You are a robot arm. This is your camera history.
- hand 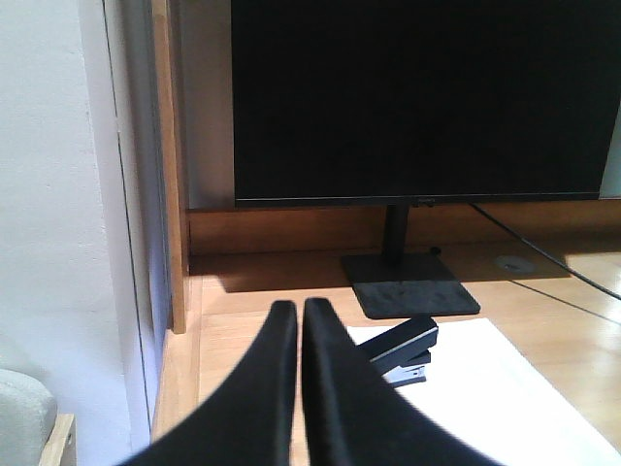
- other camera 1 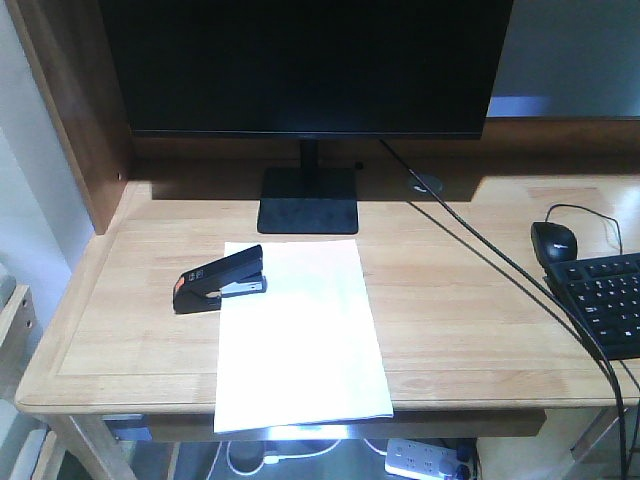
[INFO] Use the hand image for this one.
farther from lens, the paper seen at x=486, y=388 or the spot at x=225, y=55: spot at x=225, y=55
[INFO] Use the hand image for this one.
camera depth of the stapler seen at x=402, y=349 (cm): 51.9
